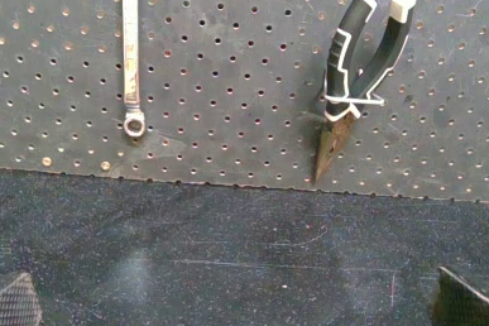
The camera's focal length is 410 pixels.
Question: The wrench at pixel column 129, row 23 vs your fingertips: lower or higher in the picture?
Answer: higher

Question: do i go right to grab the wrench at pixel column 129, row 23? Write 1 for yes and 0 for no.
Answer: 0

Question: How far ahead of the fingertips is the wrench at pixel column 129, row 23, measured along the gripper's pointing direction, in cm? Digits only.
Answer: 24

